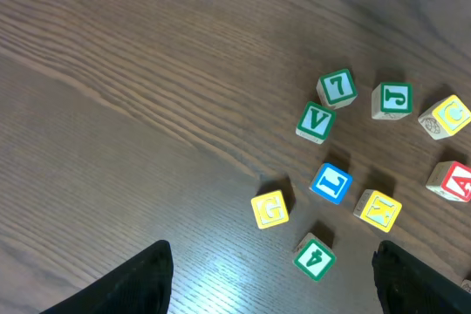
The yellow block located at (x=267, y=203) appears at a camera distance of twenty-seven centimetres.
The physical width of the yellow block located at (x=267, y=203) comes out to three centimetres.
